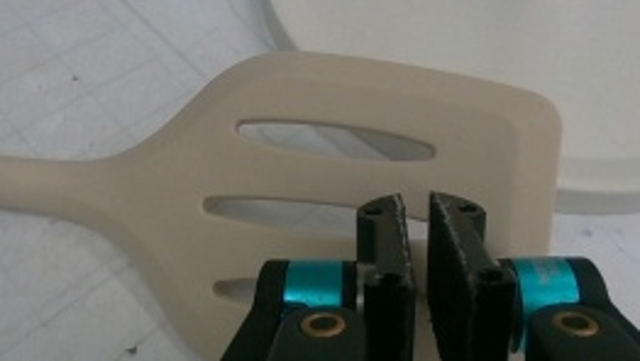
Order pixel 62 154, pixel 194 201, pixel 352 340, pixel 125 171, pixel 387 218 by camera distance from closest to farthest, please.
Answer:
1. pixel 352 340
2. pixel 387 218
3. pixel 194 201
4. pixel 125 171
5. pixel 62 154

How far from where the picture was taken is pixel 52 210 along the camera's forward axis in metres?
0.147

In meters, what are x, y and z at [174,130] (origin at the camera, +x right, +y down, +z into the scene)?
(-0.034, -0.011, 0.128)

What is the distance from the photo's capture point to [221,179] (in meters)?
0.115

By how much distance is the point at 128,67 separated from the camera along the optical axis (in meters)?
0.181

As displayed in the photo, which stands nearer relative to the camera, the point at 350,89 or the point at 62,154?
the point at 350,89

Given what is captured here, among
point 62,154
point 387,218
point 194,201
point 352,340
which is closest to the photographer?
point 352,340

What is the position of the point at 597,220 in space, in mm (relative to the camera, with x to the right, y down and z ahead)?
(84, 12, 154)

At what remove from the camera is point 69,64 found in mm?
181

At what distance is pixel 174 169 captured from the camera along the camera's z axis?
127 mm

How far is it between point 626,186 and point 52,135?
17.0 centimetres

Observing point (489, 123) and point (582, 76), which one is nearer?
point (489, 123)

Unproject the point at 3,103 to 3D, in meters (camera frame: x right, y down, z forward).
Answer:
(-0.096, -0.023, 0.171)

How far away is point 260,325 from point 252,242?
38 millimetres

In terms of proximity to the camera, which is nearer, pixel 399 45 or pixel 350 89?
pixel 350 89

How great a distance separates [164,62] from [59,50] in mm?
34

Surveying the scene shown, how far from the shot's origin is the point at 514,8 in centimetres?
18.8

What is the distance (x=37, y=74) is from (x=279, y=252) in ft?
0.371

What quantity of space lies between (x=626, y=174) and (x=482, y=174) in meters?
0.072

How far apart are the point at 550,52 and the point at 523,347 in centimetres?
13.1

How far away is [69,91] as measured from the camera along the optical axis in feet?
0.573

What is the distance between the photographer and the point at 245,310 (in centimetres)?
11.3

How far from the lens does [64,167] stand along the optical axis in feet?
0.486
